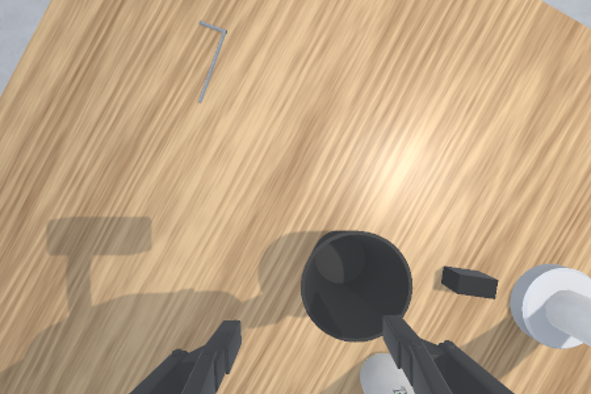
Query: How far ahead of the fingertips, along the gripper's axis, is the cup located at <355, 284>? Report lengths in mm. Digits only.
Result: 128
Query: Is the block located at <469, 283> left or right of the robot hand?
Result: right
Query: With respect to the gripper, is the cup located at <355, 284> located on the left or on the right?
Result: right
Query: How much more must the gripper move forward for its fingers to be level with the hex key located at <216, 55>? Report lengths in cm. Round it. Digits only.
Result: 14
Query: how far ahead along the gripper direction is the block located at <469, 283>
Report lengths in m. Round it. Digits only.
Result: 0.11
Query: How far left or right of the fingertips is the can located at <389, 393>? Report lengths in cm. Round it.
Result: right: 7
